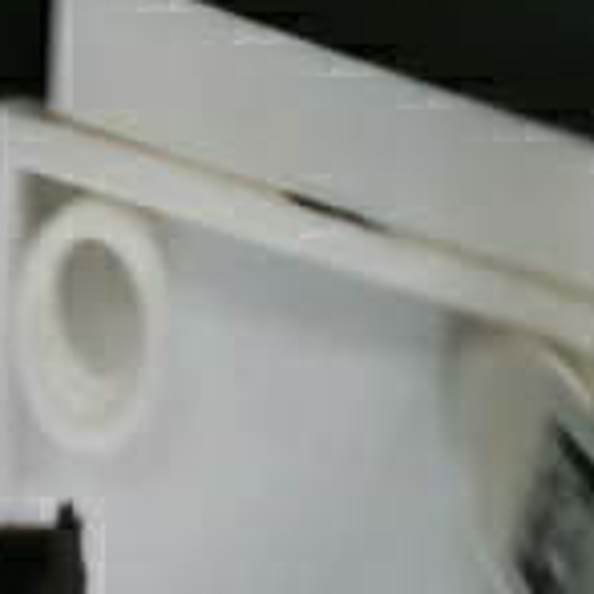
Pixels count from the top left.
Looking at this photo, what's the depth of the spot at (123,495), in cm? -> 17.9 cm.
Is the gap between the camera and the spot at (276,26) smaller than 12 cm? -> No.
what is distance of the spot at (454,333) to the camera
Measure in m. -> 0.186 m.
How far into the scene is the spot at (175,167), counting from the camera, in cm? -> 14.4 cm.
